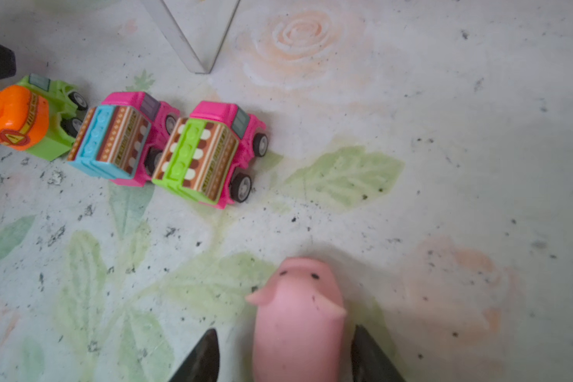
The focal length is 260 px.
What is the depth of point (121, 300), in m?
0.124
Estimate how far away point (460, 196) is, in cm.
10.8
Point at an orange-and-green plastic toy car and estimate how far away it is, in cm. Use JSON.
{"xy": [36, 111], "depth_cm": 14.0}
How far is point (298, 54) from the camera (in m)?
0.152
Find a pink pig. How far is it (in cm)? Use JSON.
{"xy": [301, 313], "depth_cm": 8.2}
